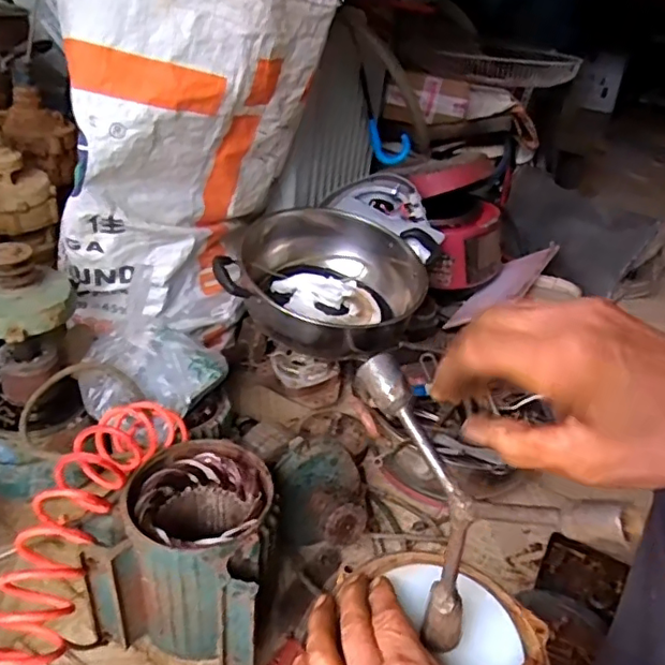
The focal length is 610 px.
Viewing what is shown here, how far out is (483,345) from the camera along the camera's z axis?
0.28 m

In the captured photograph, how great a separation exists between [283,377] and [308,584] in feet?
1.37

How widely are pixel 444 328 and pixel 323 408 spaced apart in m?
0.39

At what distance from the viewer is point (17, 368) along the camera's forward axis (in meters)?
0.87

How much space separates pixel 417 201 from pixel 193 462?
78.9cm

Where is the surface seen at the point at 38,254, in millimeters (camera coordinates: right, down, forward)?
(-525, -139, 1087)

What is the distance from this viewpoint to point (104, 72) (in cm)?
78.6

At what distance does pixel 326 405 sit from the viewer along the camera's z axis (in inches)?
43.52

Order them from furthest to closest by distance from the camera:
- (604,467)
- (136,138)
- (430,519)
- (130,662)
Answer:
1. (430,519)
2. (136,138)
3. (130,662)
4. (604,467)

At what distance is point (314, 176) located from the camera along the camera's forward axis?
4.329 ft

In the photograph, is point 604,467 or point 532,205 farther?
point 532,205

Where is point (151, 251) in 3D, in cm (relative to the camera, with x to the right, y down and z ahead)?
(-28.7, -12.9, 96.7)

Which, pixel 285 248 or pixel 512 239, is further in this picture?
pixel 512 239

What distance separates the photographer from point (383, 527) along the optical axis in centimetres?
91.2

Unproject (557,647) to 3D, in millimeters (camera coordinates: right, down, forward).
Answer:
(285, 400, 773)

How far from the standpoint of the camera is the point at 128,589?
0.68 m

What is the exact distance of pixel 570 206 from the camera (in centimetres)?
162.0

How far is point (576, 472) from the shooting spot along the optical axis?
0.885 ft

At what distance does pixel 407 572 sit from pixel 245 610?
27.4cm

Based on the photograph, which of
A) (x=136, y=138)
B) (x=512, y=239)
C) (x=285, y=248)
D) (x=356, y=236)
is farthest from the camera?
(x=512, y=239)

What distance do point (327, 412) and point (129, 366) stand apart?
0.36 metres

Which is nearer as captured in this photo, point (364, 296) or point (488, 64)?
point (364, 296)

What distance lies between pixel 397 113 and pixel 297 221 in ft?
1.65
